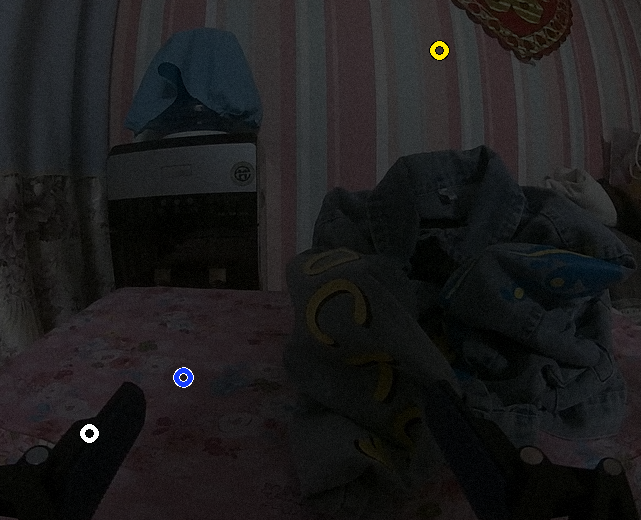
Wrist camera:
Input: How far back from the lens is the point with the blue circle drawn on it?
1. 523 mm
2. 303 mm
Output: 2
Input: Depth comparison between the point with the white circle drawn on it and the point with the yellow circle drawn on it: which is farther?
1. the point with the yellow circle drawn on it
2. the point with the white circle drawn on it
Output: 1
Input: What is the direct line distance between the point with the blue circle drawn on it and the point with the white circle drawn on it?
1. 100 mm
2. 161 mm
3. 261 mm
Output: 3
